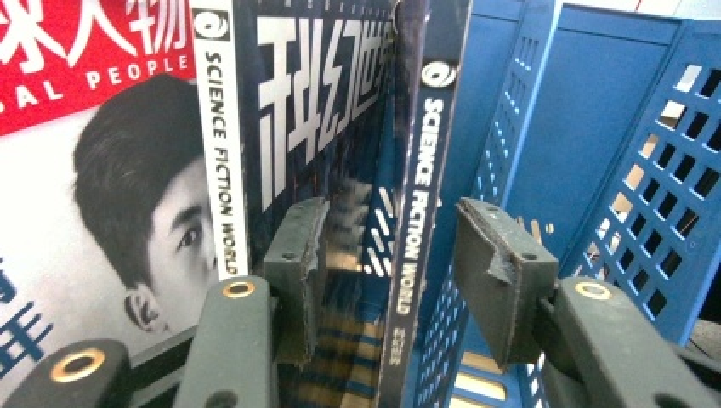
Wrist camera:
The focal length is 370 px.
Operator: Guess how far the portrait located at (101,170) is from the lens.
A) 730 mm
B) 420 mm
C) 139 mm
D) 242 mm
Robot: C
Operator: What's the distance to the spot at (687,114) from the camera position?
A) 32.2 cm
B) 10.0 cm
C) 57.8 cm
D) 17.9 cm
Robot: D
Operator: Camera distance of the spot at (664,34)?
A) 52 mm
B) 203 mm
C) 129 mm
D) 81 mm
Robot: B
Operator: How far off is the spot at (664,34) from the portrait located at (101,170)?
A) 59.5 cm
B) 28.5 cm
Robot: B
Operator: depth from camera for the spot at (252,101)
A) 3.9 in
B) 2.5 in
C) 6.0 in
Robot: B
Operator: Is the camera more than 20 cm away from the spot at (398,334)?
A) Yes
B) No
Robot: B
